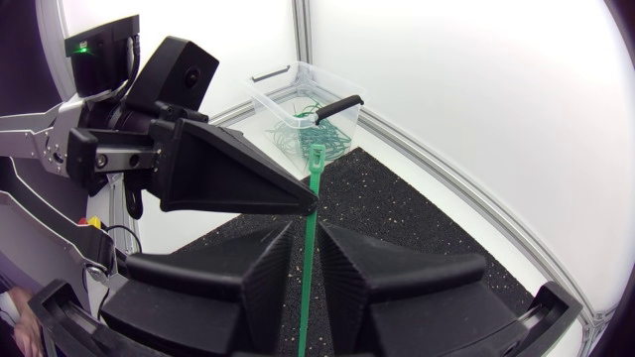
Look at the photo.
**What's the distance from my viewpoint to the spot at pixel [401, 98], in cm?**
52.7

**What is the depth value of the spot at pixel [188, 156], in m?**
0.100

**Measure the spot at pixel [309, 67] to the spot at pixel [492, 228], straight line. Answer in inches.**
24.3

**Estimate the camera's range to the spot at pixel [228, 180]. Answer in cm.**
10.9

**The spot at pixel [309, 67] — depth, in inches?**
22.5

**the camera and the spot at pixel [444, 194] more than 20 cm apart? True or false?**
true

